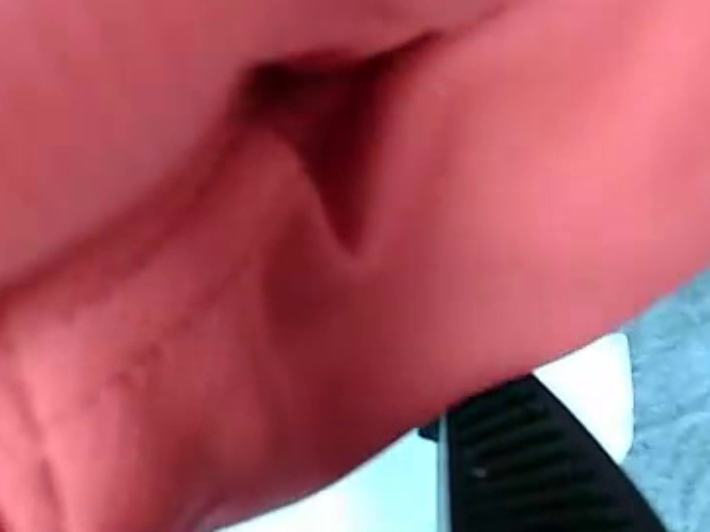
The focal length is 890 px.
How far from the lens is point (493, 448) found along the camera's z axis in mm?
105

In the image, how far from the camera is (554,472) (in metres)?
0.101

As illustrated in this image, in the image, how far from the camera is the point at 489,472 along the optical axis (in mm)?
101

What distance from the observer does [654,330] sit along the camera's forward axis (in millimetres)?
150

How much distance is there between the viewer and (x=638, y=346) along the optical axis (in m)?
0.152

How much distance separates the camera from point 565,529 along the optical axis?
0.092m

